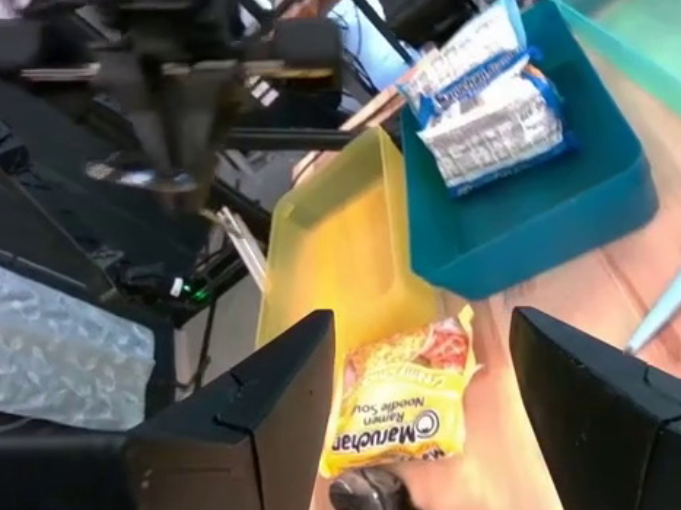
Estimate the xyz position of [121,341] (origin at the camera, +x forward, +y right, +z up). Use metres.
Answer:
(2.676, -1.168, -0.467)

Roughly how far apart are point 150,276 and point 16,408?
1.653 meters

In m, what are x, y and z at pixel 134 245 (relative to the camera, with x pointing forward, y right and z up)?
(2.975, -1.222, 0.058)

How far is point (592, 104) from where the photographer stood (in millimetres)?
401

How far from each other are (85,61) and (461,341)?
297 mm

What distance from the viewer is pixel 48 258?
276.5 centimetres

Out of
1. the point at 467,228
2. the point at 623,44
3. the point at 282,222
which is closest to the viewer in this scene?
the point at 623,44

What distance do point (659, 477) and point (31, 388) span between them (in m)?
2.504

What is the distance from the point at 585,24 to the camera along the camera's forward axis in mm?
385

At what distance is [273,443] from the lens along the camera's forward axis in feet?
0.220

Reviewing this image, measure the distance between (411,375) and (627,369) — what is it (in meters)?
0.294

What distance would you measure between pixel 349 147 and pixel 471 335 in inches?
11.89

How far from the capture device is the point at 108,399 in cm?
232.3

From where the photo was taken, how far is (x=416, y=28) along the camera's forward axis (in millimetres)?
488

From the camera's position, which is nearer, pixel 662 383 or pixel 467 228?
pixel 662 383

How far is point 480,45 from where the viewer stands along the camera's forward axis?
438mm

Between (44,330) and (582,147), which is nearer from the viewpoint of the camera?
(582,147)

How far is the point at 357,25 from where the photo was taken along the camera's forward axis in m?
2.106

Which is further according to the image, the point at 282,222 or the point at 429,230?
the point at 282,222

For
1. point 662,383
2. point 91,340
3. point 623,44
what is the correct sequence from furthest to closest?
point 91,340 > point 623,44 > point 662,383

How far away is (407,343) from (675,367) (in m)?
0.186

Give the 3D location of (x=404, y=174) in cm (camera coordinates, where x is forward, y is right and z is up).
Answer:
(44.6, 6.2, 7.7)

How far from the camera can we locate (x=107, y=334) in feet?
8.667
